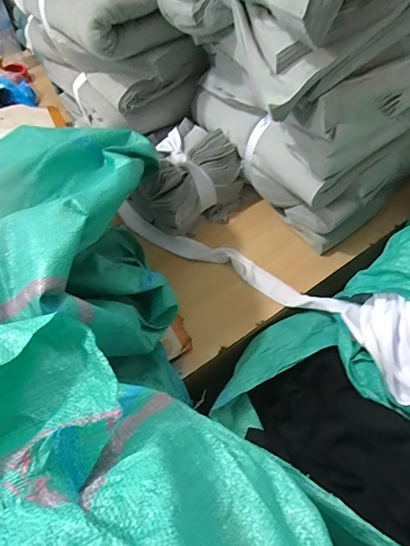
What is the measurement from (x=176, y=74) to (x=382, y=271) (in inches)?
22.24

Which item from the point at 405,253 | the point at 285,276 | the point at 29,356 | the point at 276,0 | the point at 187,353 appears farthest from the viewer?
the point at 285,276

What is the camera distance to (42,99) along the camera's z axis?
111.2cm

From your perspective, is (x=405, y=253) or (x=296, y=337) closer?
(x=405, y=253)

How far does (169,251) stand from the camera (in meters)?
0.795

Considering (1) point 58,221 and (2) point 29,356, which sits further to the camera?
(1) point 58,221

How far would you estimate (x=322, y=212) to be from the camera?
731 mm

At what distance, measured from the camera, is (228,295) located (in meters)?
0.752

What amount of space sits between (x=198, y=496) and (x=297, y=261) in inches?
22.79

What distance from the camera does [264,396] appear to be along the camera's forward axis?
0.644 m

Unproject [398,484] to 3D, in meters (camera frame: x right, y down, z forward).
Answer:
(0.253, 0.276, 0.503)

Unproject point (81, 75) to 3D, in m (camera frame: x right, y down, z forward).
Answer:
(-0.273, -0.437, 0.849)

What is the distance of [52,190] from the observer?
54.5 centimetres

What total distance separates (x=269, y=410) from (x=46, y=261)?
0.433 m

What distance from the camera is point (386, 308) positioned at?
1.975 feet

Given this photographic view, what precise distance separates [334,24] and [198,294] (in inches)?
18.92

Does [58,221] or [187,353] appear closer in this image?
[58,221]

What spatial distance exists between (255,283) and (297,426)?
0.923ft

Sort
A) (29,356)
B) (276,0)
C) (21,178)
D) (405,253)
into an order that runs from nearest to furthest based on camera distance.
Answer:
(29,356), (276,0), (21,178), (405,253)

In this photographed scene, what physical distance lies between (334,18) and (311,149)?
208 mm

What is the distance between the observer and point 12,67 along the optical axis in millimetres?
1151

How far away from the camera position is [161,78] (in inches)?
30.54

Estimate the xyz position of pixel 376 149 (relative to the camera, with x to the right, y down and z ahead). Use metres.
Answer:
(0.308, -0.222, 0.691)
